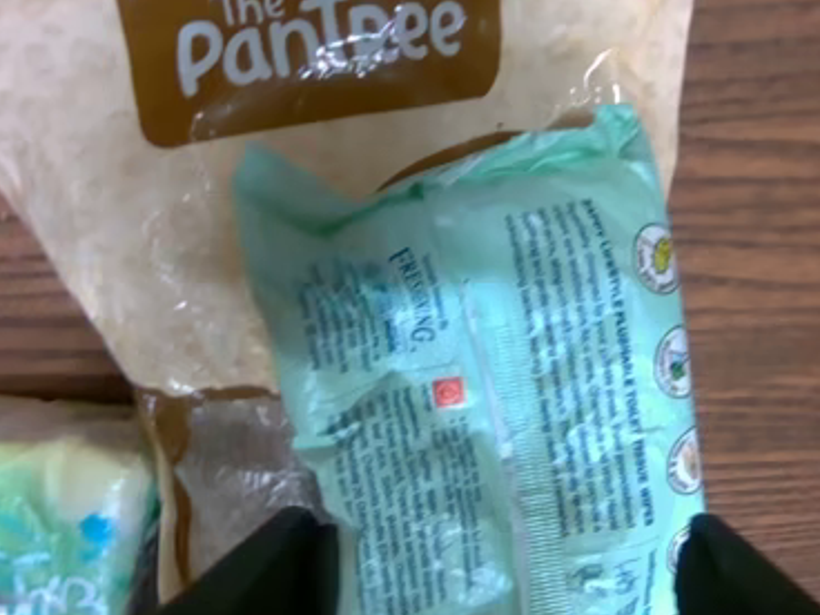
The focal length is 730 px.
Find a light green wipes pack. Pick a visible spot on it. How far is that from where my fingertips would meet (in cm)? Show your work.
Where the fingertips would meet: at (489, 549), depth ~ 9.5 cm
Light green wipes pack: at (473, 304), depth ~ 12.5 cm
Forward = object depth - fingertip depth = 12.5 - 9.5 = 3.0 cm
Right of the fingertips ~ -0.3 cm
Down from the fingertips ~ -3.2 cm
Total distance = sqrt(forward**2 + right**2 + down**2) = sqrt(3.0**2 + (-0.3)**2 + (-3.2)**2) = 4.4 cm
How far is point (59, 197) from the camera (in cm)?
12.9
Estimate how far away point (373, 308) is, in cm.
12.3
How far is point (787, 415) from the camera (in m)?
0.20
